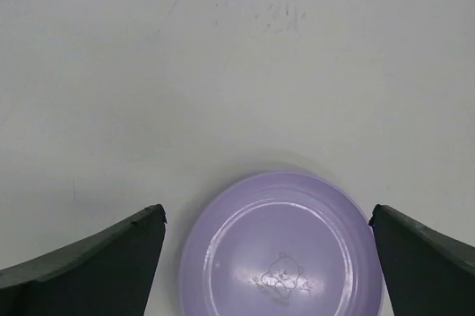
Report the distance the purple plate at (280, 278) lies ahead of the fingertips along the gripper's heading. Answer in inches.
around 2.0 inches
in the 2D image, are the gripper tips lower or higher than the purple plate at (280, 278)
higher
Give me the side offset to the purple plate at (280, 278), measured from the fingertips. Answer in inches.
0.4 inches to the right
